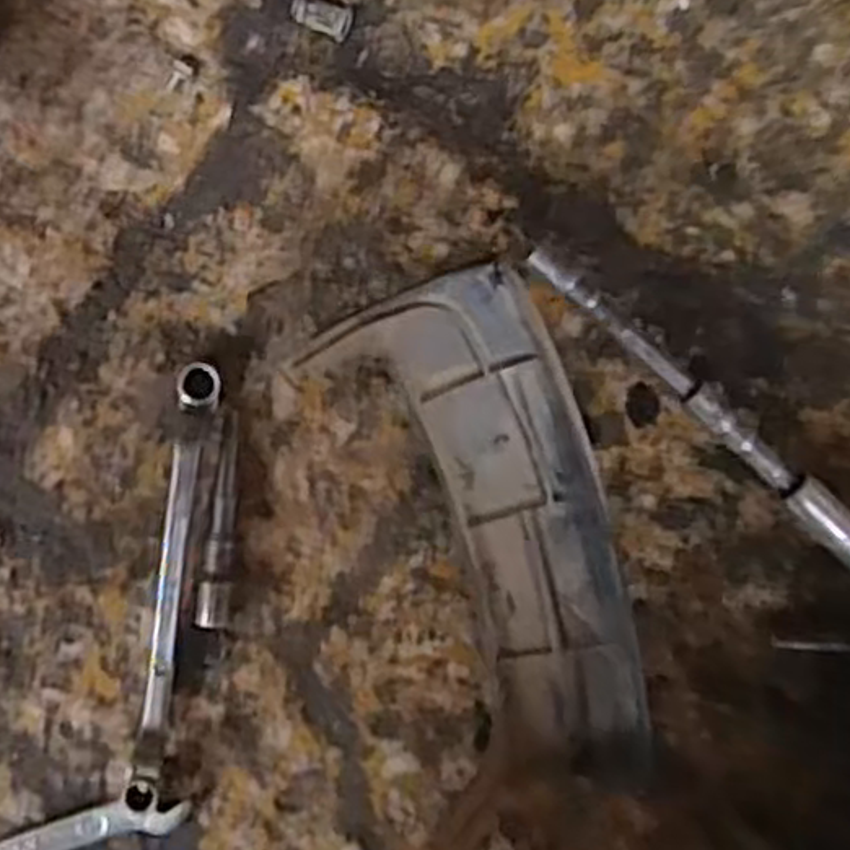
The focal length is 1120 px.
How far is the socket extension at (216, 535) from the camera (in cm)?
43.7
